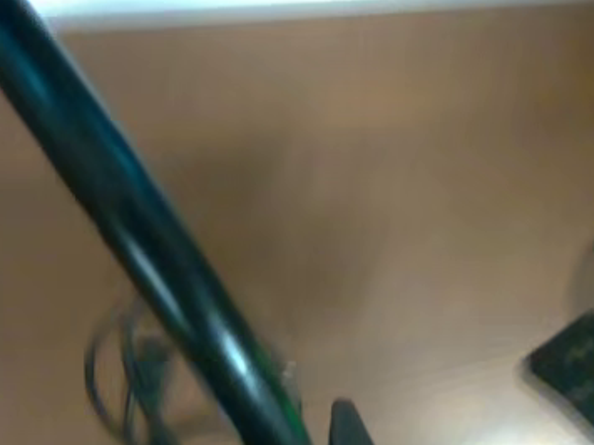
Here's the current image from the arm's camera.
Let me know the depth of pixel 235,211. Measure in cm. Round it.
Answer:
48
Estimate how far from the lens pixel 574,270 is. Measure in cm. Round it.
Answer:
55
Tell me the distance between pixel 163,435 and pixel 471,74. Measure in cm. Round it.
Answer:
46
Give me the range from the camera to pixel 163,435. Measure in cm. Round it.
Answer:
42
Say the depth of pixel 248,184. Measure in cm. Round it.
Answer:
49
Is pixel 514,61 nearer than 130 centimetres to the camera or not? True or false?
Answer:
True
